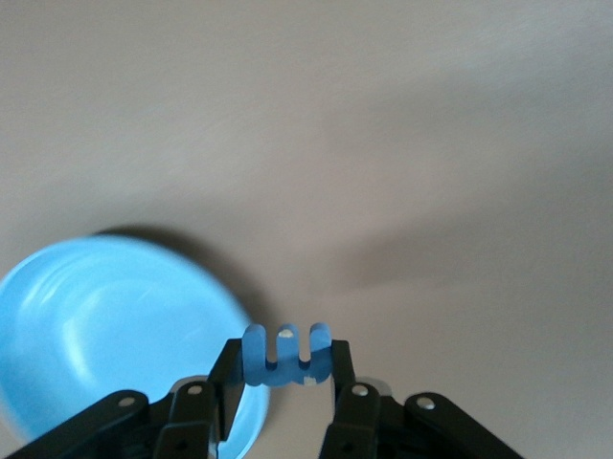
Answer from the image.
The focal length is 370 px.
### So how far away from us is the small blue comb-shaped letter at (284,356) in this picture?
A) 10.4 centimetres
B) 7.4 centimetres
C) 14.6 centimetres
C

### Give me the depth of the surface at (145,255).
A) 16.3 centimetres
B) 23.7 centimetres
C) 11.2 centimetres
B

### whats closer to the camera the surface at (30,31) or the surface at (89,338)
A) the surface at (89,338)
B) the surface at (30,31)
B

